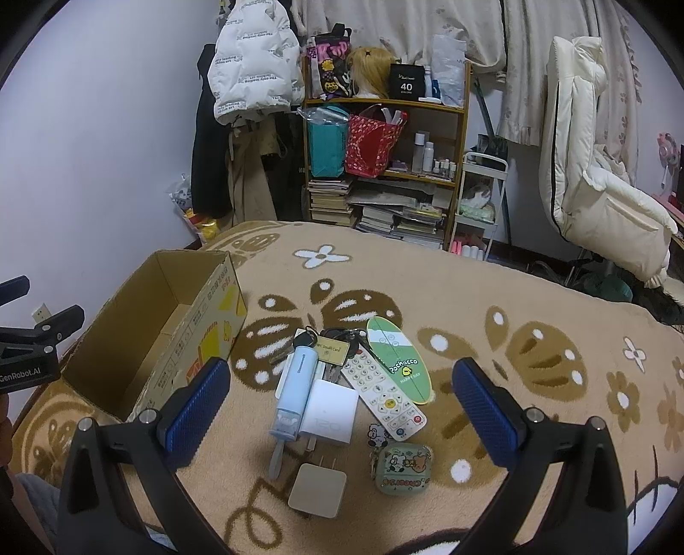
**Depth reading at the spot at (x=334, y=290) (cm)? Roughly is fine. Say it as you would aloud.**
forty-two centimetres

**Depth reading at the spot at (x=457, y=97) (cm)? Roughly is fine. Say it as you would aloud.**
seventy-seven centimetres

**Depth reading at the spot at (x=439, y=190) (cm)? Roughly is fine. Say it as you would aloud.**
one hundred eight centimetres

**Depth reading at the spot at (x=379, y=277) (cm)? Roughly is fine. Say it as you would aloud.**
forty-six centimetres

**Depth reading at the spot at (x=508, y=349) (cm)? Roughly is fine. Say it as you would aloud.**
thirty-two centimetres

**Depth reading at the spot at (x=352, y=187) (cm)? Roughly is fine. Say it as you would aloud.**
one hundred eighteen centimetres

